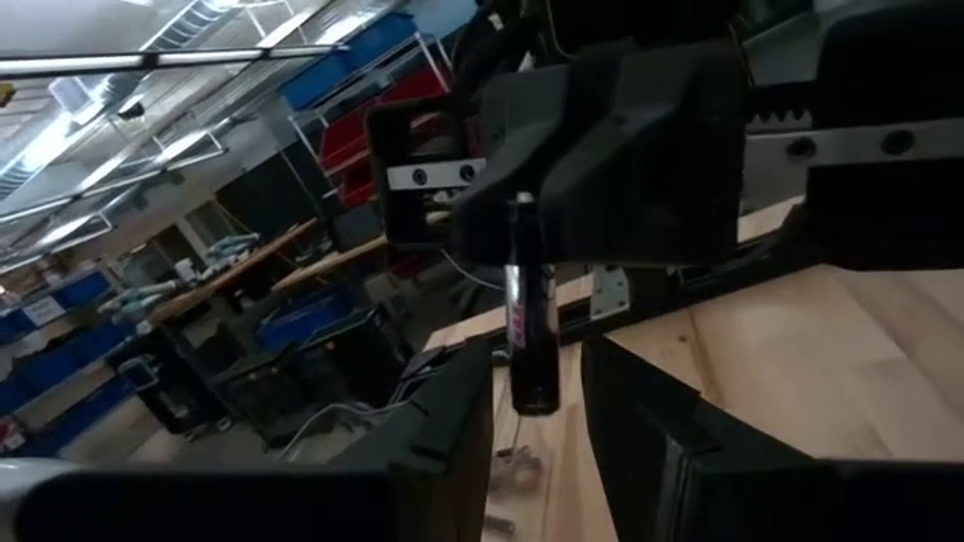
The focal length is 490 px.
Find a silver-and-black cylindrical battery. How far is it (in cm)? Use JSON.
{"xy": [530, 276], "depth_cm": 10.1}
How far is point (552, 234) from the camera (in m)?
0.088
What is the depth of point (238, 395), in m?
2.898
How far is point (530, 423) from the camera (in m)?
0.506
